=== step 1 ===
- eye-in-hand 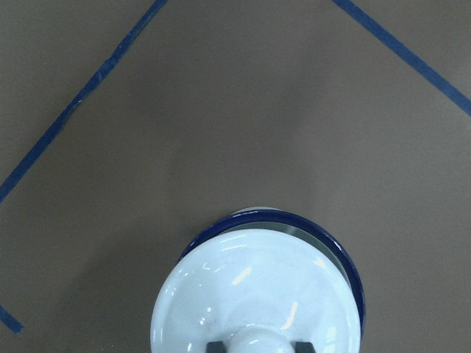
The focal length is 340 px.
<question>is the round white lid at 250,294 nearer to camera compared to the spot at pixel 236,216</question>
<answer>yes</answer>
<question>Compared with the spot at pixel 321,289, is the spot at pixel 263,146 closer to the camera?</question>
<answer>no</answer>
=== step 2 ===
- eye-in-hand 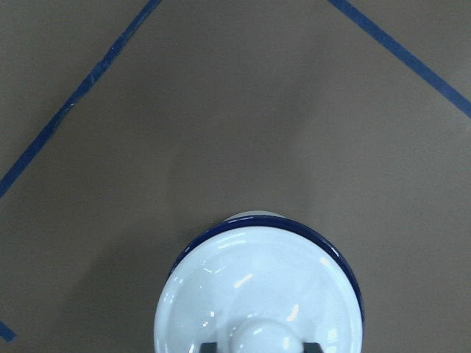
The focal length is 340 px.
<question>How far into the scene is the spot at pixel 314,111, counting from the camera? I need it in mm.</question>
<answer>298 mm</answer>
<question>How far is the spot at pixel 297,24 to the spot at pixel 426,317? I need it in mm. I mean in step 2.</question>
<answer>280 mm</answer>
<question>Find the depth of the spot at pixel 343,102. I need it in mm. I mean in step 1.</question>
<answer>282 mm</answer>
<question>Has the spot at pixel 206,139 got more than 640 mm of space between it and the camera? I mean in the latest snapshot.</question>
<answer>no</answer>
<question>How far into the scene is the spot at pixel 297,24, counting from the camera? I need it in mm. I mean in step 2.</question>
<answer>299 mm</answer>
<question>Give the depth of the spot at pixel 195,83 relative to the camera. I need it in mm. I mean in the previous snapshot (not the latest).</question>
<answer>288 mm</answer>
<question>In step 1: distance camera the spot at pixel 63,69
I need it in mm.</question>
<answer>293 mm</answer>
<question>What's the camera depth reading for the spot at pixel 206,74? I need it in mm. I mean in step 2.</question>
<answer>302 mm</answer>
